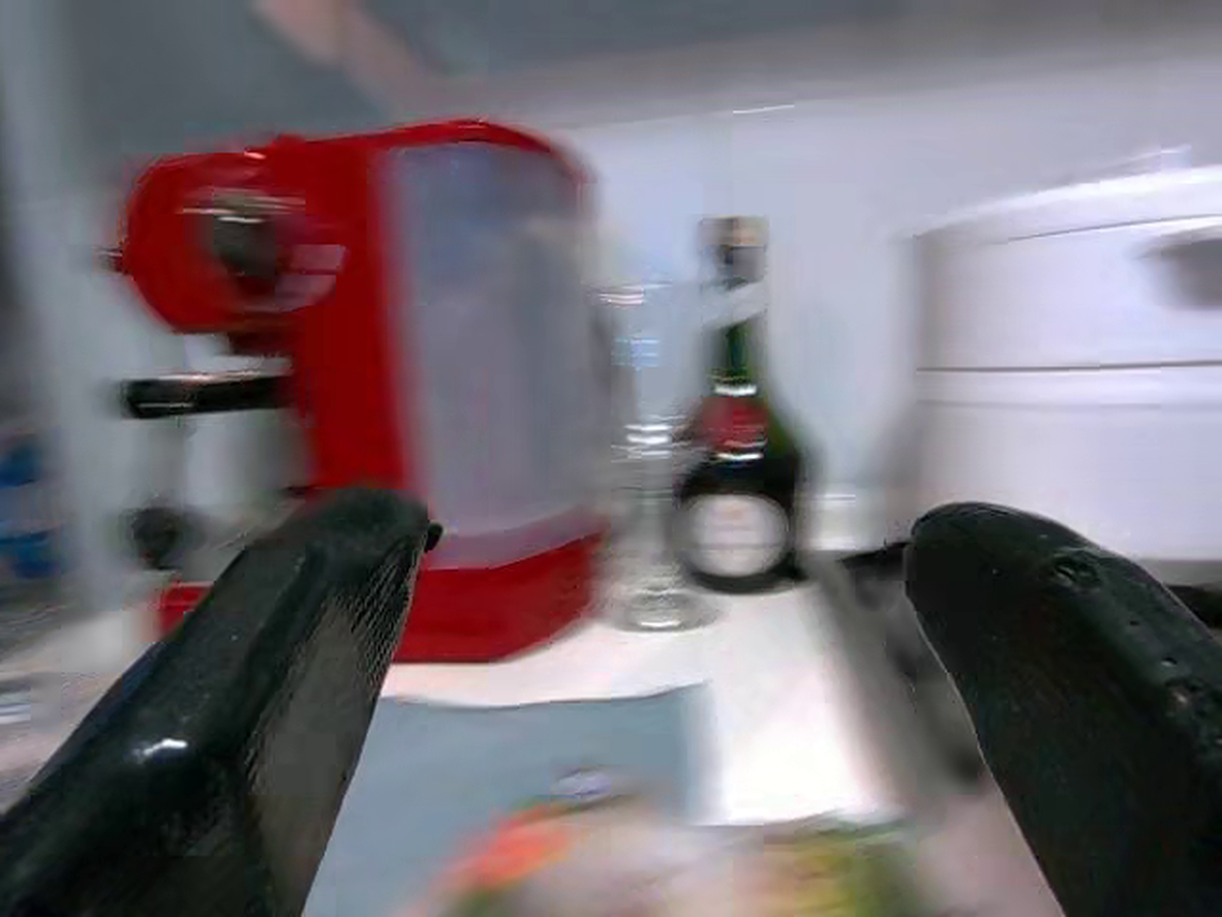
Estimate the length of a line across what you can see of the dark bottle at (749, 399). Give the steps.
Real span ≈ 20.8 cm
Endpoints: (732, 590), (761, 269)
Span in the image = √((761 - 732)² + (590 - 269)²) = 322 px
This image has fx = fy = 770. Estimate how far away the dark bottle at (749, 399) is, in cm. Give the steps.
Distance from the camera = focal length × real span / span in the image = 770 × 20.8 / 322 = 49.7 cm
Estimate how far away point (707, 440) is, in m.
0.472
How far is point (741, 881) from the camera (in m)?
0.163
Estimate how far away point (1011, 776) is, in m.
0.081
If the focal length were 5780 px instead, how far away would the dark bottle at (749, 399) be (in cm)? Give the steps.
Distance from the camera = focal length × real span / span in the image = 5780 × 20.8 / 322 = 373.4 cm
